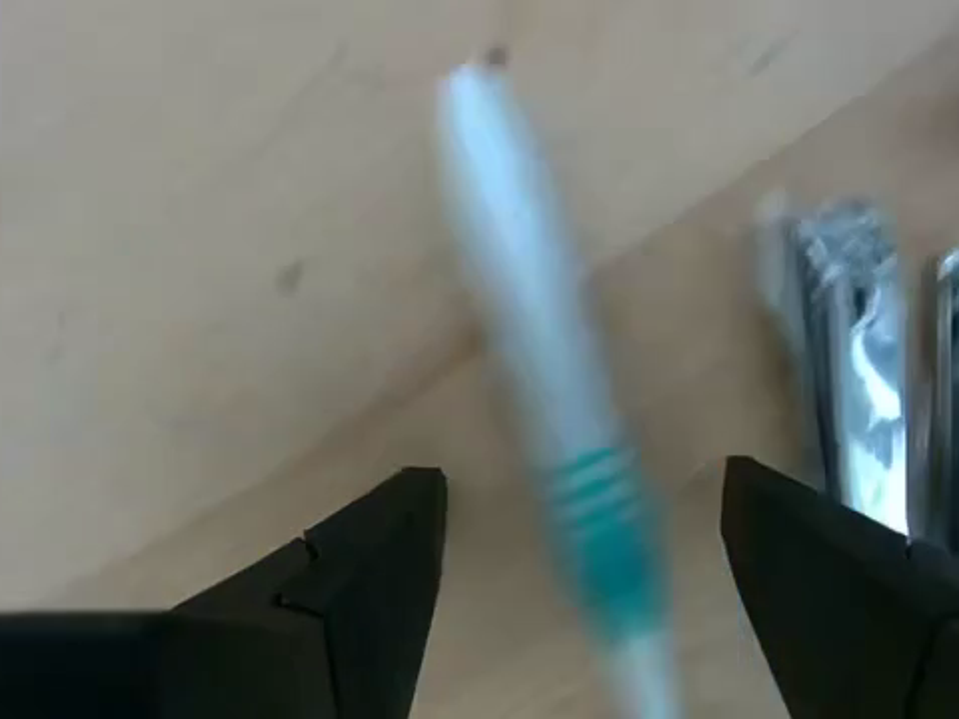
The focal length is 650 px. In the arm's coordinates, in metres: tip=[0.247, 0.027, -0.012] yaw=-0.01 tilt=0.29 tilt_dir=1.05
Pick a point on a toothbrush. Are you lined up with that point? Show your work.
Toothbrush: at (584, 490)
Where the gripper would land: (578, 478)
Offset right in the image ≈ -0.001 m
Offset up in the image ≈ 0.000 m
Image right, in the arm's axes = (cos(yaw), sin(yaw)) = (cos(-0.01), sin(-0.01)) = (1.000, -0.010)
Image up, in the arm's axes = (-sin(yaw), cos(yaw)) = (0.010, 1.000)
Move = offset right × image right + offset up × image up = -0.001 × (1.000, -0.010) + 0.000 × (0.010, 1.000) = (-0.001, 0.000) m
New position = tip + move = (0.247, 0.027) + (-0.001, 0.000) = (0.246, 0.027) m
Distance to move = √((-0.001)² + 0.000²) = 0.001 m
Lined up (within 0.02 m)? 0.001 < 0.02, so yes
